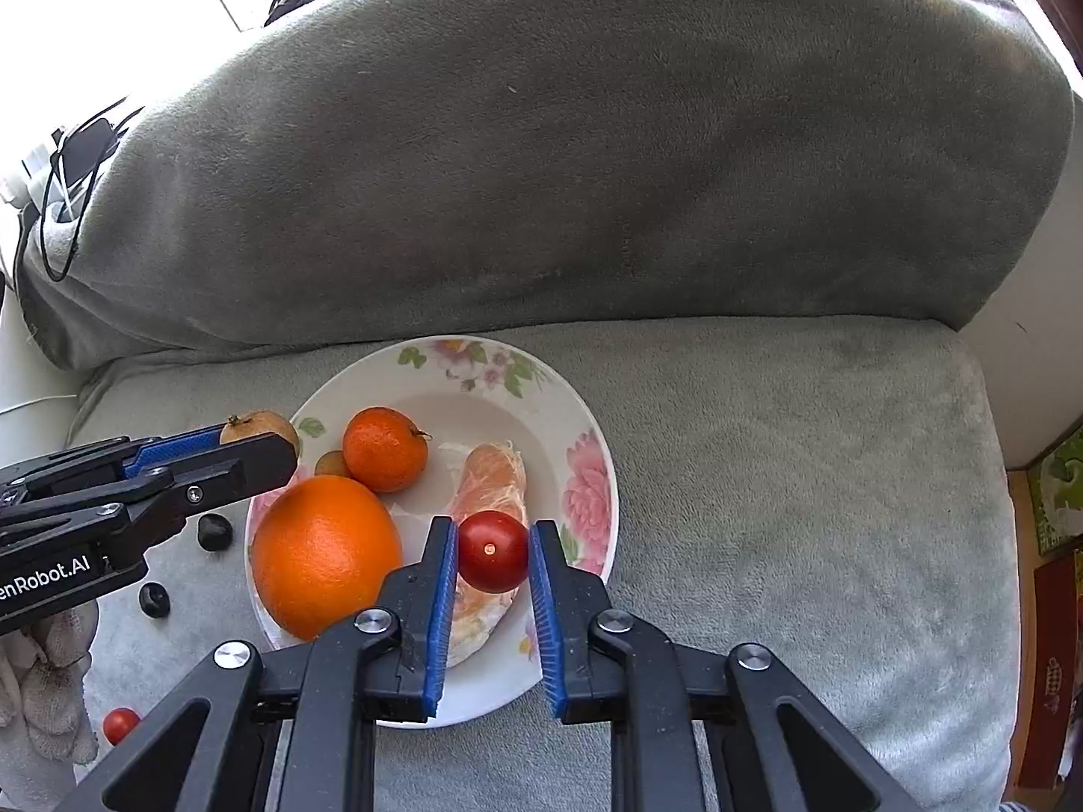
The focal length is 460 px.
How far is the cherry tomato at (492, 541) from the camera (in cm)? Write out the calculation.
True size ≈ 2.4 cm
Edge pixels: (492, 510), (492, 593)
Size in pixels = 593 - 510 = 83 px
Distance = focal length × true size / size in pixels = 460 × 2.4 / 83 = 13.3 cm
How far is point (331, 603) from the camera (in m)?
0.148
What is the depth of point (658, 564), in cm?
17.6
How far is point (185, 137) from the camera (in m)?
0.148
